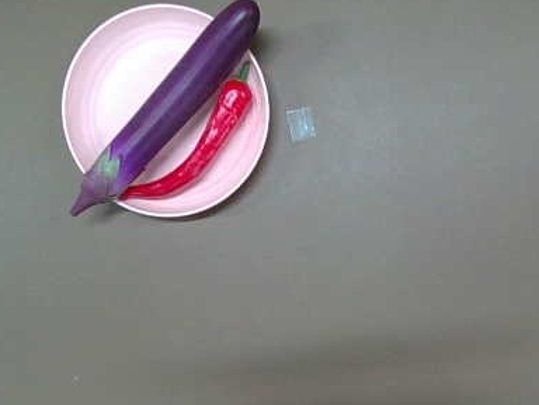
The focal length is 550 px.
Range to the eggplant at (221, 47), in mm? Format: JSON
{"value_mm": 482}

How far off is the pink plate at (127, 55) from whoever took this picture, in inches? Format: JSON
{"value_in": 20.7}

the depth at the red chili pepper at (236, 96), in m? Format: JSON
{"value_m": 0.512}

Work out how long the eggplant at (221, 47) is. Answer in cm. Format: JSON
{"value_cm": 23.9}

